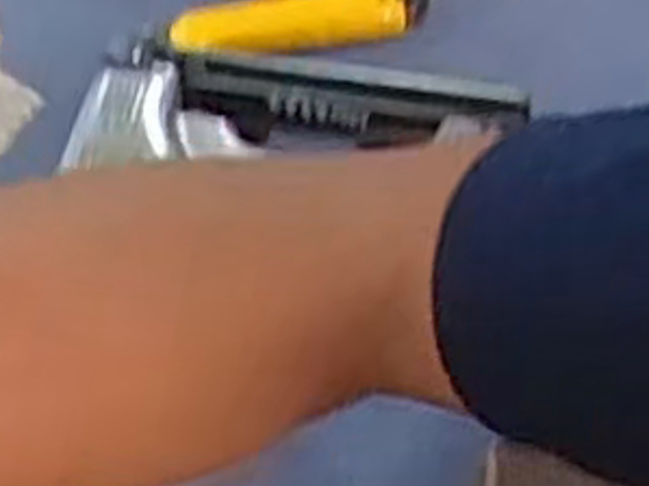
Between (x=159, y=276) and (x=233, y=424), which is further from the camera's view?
(x=233, y=424)

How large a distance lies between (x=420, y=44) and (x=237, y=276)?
39.6 cm

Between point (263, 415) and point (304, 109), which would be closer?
point (263, 415)

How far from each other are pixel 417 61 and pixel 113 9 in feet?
0.559

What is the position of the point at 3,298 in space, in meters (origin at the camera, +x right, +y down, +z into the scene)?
(-0.069, 0.012, 0.305)

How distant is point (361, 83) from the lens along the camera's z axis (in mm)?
647

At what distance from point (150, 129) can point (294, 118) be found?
6.9 cm

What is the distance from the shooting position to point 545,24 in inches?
29.69

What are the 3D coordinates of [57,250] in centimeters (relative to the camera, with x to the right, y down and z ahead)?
(-5.9, 0.2, 31.5)

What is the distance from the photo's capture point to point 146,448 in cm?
33.8

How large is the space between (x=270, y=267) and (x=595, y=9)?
0.484 meters

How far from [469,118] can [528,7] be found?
0.136 metres

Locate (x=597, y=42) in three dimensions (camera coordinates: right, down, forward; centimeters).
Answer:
(14.0, -10.3, 75.0)

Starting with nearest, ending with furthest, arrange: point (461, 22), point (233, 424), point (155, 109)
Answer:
point (233, 424) < point (155, 109) < point (461, 22)

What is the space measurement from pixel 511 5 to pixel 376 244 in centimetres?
43.1

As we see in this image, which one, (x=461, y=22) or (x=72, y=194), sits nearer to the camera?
(x=72, y=194)

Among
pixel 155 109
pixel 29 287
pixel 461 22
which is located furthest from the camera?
pixel 461 22

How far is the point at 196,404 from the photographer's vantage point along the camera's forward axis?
0.340 m

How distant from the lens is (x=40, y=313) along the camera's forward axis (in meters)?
0.306

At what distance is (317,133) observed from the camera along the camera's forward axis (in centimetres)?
64.2

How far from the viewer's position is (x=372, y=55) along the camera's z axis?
0.675 meters

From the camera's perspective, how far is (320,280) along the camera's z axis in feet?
1.116

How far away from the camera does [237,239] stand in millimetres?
327
